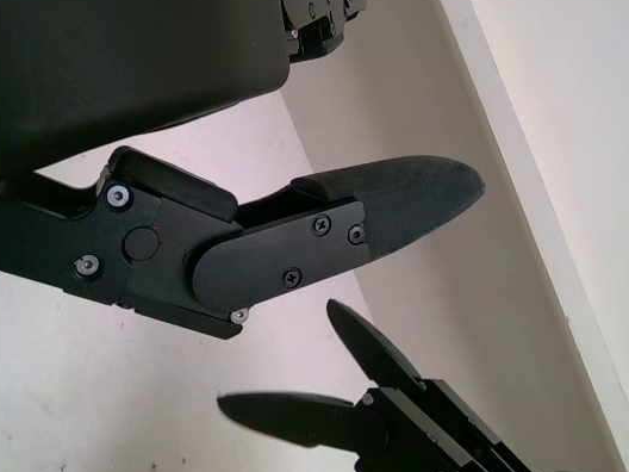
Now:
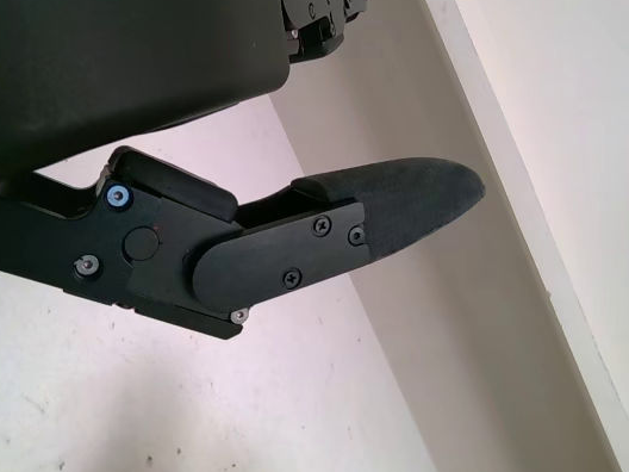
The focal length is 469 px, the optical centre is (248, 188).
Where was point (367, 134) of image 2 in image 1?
[383, 145]
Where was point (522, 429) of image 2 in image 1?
[538, 457]
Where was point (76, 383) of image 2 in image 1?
[82, 382]
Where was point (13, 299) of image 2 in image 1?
[22, 293]
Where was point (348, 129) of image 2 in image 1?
[364, 140]
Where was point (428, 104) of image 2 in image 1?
[446, 117]
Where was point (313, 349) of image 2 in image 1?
[324, 362]
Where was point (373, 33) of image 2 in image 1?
[392, 45]
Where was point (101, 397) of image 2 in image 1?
[106, 399]
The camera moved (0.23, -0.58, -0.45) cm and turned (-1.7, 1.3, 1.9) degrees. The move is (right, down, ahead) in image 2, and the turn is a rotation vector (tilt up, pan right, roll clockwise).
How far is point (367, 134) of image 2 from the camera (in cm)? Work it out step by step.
In image 1: (383, 145)
Lens distortion: small
With the camera's turn undone = (383, 145) rotated by (1.7, -1.3, -1.9) degrees = (370, 127)
Parallax in y = 127 − 134 = -7 px, too small to triangulate
Depth ≈ 48.0 cm
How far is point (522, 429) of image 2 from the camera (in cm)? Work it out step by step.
In image 1: (538, 457)
Lens distortion: small
With the camera's turn undone = (538, 457) rotated by (1.7, -1.3, -1.9) degrees = (527, 426)
Parallax in x = 527 − 522 = 5 px, too small to triangulate
Depth ≈ 50.1 cm
